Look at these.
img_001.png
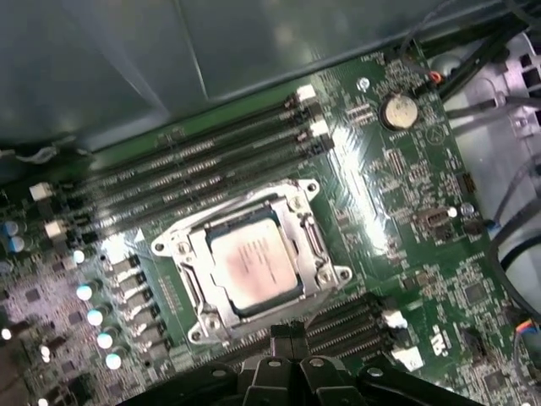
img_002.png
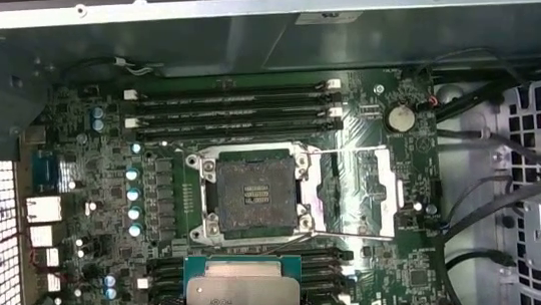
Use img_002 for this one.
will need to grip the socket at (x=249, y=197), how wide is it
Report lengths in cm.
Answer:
8.6
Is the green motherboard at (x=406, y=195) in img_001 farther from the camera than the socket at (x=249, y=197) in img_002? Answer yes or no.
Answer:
no
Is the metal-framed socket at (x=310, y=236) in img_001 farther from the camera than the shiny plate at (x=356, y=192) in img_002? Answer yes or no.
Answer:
no
